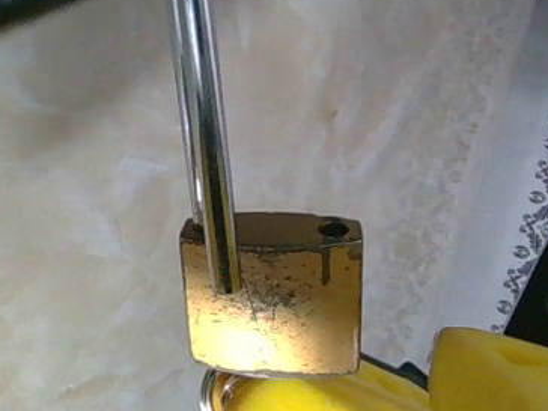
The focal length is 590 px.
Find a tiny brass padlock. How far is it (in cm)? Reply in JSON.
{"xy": [289, 322], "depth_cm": 9.9}
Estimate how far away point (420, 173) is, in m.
0.40
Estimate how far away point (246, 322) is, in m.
0.10
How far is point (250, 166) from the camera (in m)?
0.21
